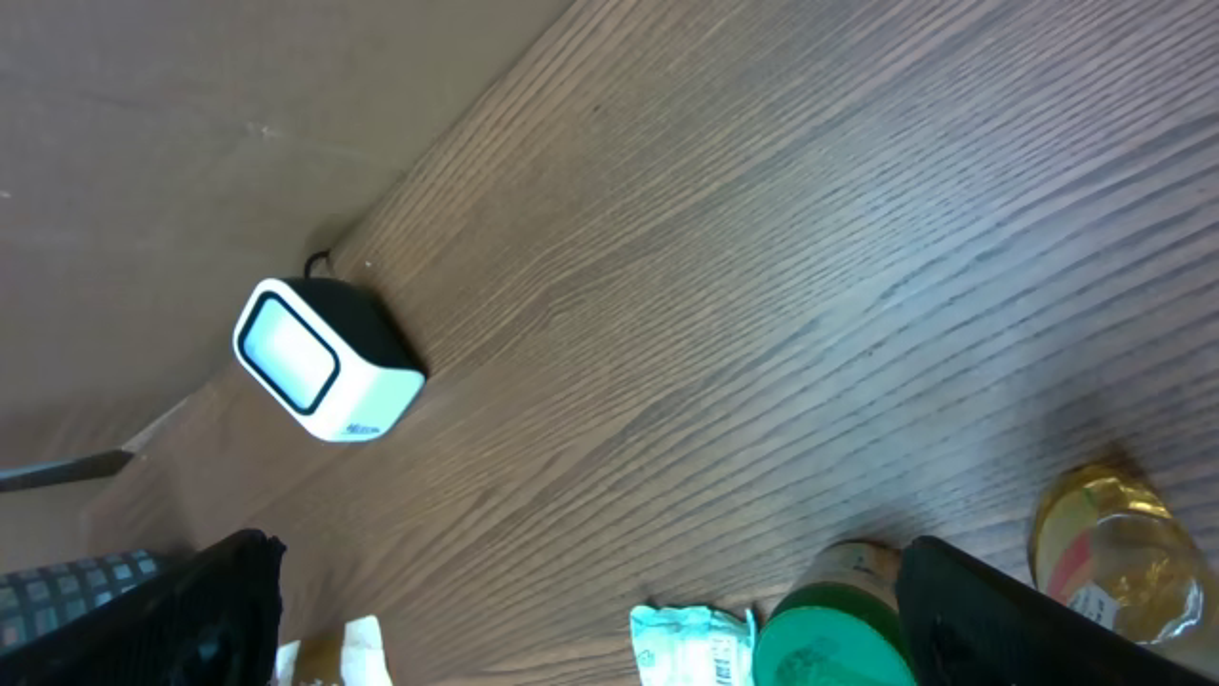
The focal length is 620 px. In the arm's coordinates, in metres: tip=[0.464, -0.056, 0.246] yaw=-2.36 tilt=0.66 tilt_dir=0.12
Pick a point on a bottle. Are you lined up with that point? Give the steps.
Bottle: pixel (1115, 559)
Spot straight below the gripper: (871, 395)
Offset right in the image ~ 0.088 m
Offset up in the image ~ -0.041 m
Image right, in the arm's axes = (cos(yaw), sin(yaw)) = (cos(-2.36), sin(-2.36)) = (-0.710, -0.704)
Image up, in the arm's axes = (-sin(yaw), cos(yaw)) = (0.704, -0.710)
Move = offset right * image right + offset up * image up = 0.088 * (-0.710, -0.704) + (-0.041) * (0.704, -0.710) = (-0.091, -0.033) m
New position = tip + move = (0.464, -0.056) + (-0.091, -0.033) = (0.373, -0.089) m
Distance to move = sqrt((-0.091)**2 + (-0.033)**2) = 0.097 m
Lined up (within 0.02 m)? 0.097 >= 0.02, so no
